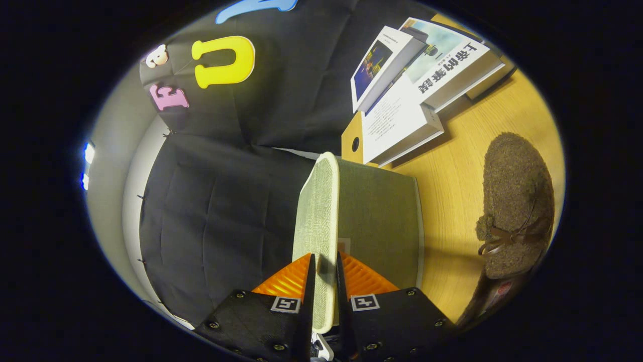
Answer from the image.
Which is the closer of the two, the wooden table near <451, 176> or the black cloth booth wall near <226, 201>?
Should be the wooden table.
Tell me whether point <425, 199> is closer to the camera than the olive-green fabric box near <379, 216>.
No
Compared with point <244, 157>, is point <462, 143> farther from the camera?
No
